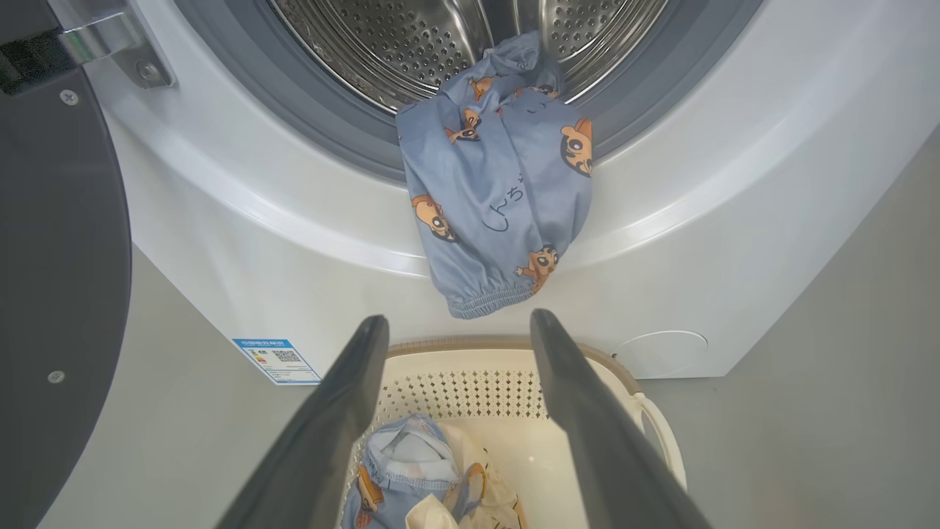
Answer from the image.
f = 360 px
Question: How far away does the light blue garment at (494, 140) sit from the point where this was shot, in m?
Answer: 0.224 meters

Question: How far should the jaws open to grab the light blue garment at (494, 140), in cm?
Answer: 11.5 centimeters

